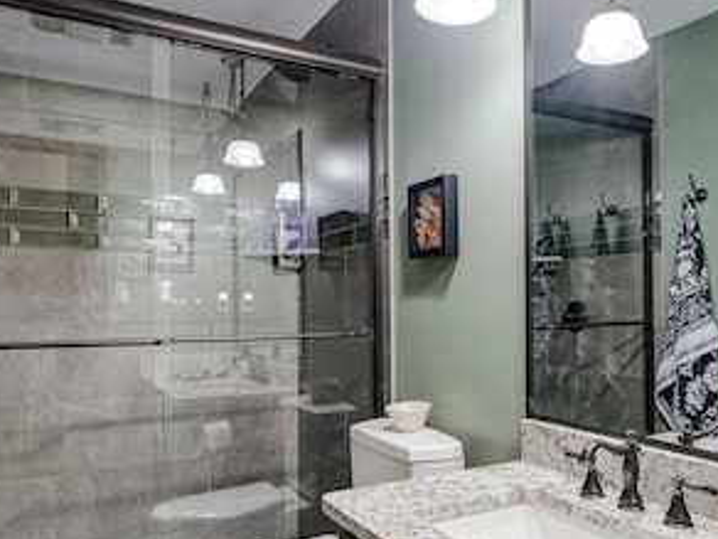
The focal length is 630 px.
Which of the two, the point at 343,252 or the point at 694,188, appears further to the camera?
the point at 343,252

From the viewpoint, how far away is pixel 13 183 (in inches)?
102

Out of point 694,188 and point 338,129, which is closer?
point 694,188

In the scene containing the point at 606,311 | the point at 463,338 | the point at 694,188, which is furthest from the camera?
the point at 463,338

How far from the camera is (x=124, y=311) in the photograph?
2.60m

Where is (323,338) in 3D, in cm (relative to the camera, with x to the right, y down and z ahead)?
(-13, 29, 258)

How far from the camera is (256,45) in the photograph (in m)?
2.34

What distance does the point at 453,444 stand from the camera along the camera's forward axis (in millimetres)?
1817

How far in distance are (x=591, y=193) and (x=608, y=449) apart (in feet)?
1.94

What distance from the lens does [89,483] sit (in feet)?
8.93

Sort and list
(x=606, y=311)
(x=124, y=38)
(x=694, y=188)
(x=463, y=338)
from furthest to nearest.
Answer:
(x=124, y=38) > (x=463, y=338) > (x=606, y=311) > (x=694, y=188)

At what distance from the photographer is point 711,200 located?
3.78 ft

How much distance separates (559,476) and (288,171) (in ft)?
5.73

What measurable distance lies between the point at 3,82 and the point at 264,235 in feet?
3.47

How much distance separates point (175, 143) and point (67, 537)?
5.44 ft

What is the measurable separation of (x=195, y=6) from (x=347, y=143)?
939mm

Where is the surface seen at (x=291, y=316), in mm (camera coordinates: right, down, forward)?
(-260, 205, 2660)

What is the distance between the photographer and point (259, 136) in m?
2.68

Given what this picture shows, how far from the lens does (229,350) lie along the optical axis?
8.54 feet

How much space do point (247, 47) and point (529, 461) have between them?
1705mm

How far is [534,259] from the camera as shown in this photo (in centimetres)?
163

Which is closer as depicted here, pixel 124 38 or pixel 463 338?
pixel 463 338

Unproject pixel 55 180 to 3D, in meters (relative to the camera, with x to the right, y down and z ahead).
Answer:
(-1.16, -0.33, 2.65)
